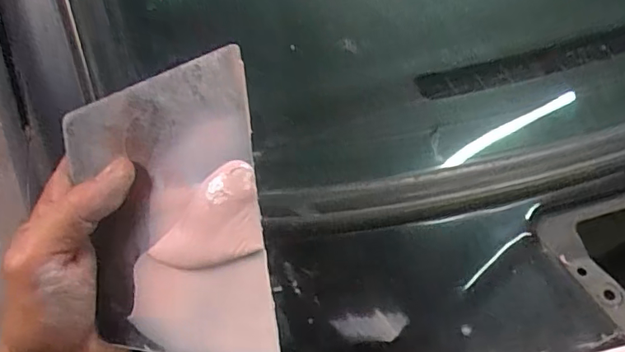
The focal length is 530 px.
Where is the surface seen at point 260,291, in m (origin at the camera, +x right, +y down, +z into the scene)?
(-0.023, 0.052, 0.237)

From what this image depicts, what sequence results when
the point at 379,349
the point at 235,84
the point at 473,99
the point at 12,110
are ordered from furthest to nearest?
the point at 12,110
the point at 473,99
the point at 379,349
the point at 235,84

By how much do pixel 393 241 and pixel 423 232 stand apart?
0.063 ft

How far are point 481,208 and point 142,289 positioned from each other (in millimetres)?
197

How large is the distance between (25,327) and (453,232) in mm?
229

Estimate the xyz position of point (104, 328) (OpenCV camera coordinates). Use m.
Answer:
(-0.103, 0.076, 0.263)

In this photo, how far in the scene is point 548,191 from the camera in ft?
1.064

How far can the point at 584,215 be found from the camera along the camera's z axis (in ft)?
1.098

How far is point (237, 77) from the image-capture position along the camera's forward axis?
0.232m

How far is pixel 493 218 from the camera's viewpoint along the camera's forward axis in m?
0.315

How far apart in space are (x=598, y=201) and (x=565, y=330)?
9.0 cm

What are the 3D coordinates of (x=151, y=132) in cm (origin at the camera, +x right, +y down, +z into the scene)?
(-7.5, -2.0, 24.8)

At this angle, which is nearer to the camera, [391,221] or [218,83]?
[218,83]

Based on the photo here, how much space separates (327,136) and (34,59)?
21.2 cm

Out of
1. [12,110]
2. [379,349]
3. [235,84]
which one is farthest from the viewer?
[12,110]

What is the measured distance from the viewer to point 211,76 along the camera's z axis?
235 mm

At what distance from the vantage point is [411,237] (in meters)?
0.315

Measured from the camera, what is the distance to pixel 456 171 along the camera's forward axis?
1.057 ft

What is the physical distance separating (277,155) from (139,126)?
0.320 feet

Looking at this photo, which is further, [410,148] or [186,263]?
[410,148]

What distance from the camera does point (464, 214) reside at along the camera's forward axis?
316 millimetres

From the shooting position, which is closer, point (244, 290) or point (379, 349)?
point (244, 290)

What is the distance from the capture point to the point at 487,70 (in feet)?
1.279
